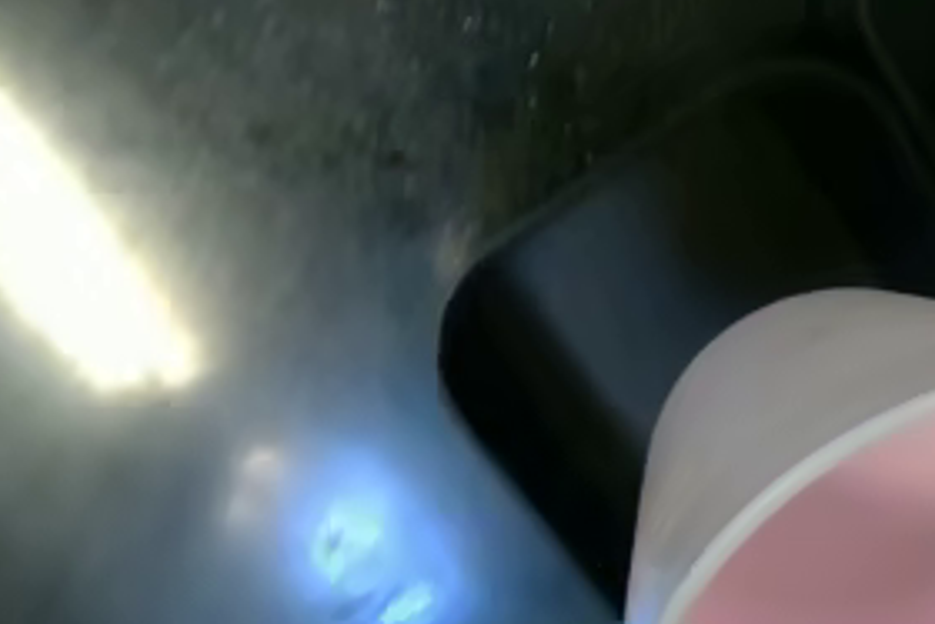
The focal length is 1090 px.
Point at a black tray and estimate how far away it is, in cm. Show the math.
Pixel: (773, 201)
Opposite edges: (502, 463), (913, 148)
Size in the image = √((913 - 502)² + (463 - 148)²) = 518 px
Real size ≈ 10.8 cm
Depth = focal length · real size / size in the image = 1090 · 10.8 / 518 = 22.7 cm
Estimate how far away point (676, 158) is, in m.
0.218
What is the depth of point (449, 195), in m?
0.213
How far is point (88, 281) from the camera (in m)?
0.207
